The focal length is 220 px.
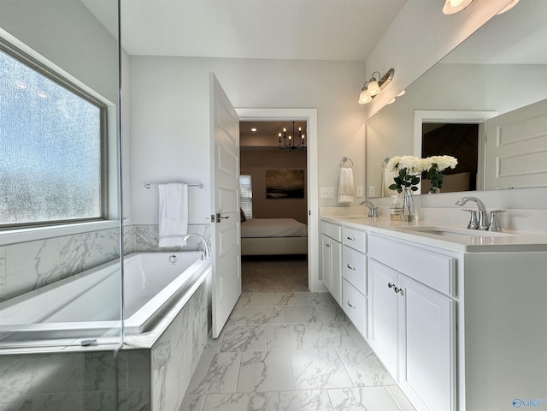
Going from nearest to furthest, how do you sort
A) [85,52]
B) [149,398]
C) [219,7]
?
[149,398]
[85,52]
[219,7]

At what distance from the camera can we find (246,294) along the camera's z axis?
2.38 metres

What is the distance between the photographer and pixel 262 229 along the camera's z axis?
3.71 meters

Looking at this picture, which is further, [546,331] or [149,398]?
[149,398]

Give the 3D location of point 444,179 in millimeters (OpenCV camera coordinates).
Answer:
(1163, -178, 1480)

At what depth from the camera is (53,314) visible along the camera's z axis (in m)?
1.03

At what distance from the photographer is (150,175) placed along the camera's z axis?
7.68 feet

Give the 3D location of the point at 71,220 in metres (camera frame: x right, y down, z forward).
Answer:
(-1.15, 0.09, 1.24)

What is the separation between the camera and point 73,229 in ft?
4.16

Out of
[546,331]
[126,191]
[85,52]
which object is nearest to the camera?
[546,331]

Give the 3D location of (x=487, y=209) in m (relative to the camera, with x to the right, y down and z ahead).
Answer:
(1.17, 0.02, 1.19)

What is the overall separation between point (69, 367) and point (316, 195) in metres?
2.16

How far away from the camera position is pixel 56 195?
1.16m

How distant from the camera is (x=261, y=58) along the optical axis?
235 cm

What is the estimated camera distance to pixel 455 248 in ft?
2.40

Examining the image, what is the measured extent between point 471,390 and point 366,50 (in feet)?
8.85

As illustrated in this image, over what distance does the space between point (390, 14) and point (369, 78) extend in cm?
59

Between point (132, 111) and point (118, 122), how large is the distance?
1.37m

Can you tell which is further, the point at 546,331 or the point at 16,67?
the point at 16,67

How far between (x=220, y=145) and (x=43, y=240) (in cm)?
120

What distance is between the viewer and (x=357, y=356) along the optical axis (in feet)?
4.62

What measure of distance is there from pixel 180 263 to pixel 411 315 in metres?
1.98

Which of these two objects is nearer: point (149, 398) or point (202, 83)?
point (149, 398)
